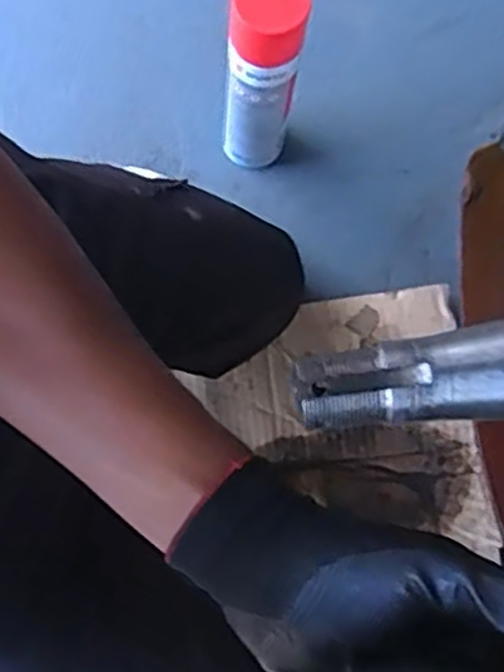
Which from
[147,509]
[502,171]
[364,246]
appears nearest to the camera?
[147,509]

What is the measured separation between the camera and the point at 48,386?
0.338 meters

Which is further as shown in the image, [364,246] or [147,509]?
[364,246]

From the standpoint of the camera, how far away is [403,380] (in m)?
0.275

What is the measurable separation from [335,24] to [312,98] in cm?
13.0

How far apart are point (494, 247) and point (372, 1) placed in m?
0.792

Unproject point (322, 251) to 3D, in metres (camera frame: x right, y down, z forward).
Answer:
(0.074, -0.089, 0.883)

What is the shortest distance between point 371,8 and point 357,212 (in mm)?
348

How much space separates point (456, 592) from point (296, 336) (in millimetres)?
562

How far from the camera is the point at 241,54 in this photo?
70.8cm

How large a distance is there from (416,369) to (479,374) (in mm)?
22

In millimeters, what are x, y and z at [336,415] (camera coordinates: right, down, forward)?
(28, 28, 279)

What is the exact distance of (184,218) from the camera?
2.225 ft

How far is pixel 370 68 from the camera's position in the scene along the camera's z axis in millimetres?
1044

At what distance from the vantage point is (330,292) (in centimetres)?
85.8

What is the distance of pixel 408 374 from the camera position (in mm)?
276

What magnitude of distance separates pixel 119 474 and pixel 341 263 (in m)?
0.572

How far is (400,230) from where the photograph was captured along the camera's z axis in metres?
0.886

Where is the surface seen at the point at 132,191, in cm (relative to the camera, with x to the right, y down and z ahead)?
(-10.2, -12.0, 67.3)

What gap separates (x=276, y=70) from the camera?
2.368 ft

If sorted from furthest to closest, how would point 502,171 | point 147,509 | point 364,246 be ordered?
point 364,246 → point 502,171 → point 147,509

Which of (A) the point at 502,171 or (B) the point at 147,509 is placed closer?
(B) the point at 147,509
